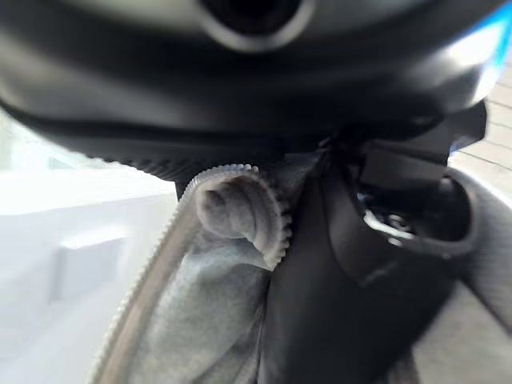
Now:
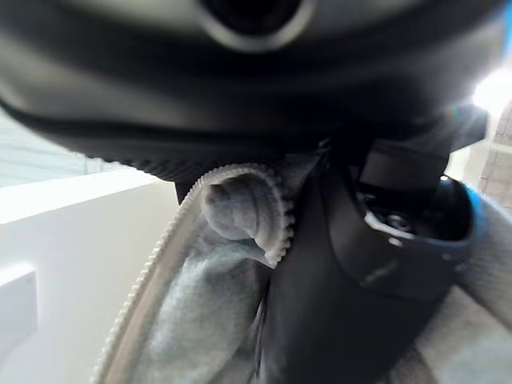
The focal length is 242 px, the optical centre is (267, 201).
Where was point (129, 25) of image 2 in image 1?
on the gripper
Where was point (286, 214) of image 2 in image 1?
moved
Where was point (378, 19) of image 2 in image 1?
on the gripper
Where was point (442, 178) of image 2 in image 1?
on the gripper
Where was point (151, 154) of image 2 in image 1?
on the gripper
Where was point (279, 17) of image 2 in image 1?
on the gripper
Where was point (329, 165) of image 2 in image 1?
on the gripper
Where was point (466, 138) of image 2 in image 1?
on the gripper
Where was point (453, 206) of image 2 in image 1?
on the gripper
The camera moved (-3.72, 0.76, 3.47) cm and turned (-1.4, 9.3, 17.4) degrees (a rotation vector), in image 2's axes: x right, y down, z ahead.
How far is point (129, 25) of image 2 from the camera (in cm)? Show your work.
In image 1: it moves with the camera, so can't triangulate
Depth ~ 4.4 cm
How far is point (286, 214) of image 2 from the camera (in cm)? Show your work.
In image 1: it moved, so can't triangulate
Depth ~ 7.3 cm
